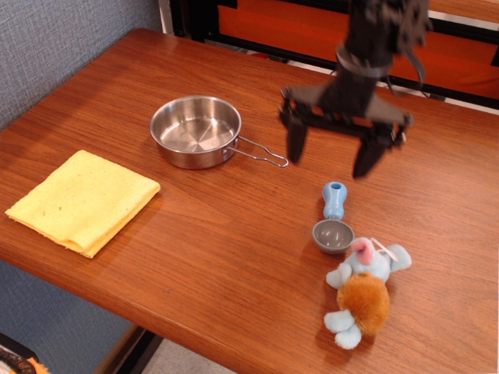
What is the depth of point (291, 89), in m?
0.37
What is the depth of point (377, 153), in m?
0.37
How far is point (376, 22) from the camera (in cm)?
29.8
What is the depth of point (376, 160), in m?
0.38
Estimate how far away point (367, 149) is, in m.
0.37
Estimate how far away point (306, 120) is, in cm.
37.3
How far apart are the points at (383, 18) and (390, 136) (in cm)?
10.0
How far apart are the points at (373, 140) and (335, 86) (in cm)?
5.6
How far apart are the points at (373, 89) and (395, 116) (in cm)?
3.8
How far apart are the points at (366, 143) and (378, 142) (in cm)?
1.1
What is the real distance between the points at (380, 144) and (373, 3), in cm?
10.7
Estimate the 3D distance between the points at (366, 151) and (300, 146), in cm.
5.3
